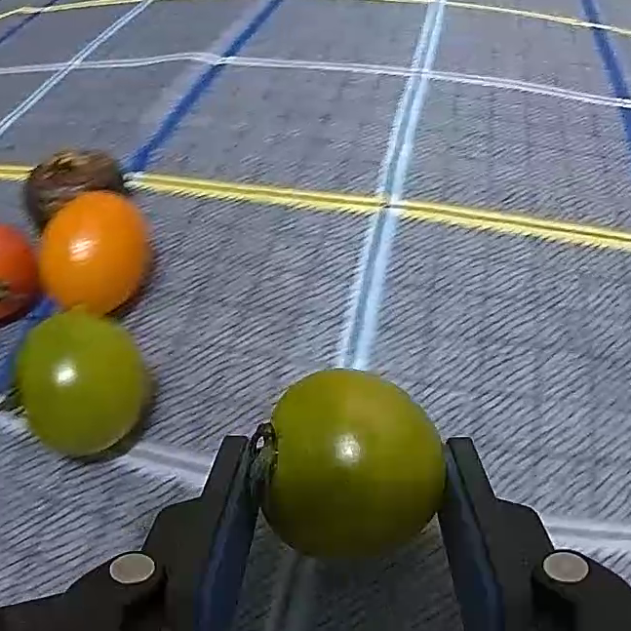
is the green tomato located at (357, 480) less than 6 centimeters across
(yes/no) Yes
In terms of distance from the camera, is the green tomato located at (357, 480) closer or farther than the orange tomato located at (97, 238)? Closer
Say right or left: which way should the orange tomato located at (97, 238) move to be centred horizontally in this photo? Right
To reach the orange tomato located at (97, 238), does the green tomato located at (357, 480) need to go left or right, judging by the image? Left
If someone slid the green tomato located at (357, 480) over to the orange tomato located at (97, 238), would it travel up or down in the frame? Up
